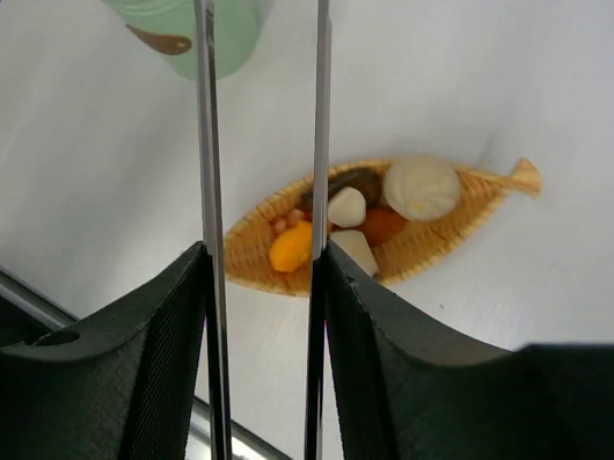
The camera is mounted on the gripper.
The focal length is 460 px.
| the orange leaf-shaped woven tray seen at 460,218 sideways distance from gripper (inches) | 6.0 to the right |
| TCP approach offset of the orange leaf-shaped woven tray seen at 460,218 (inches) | 5.2 |
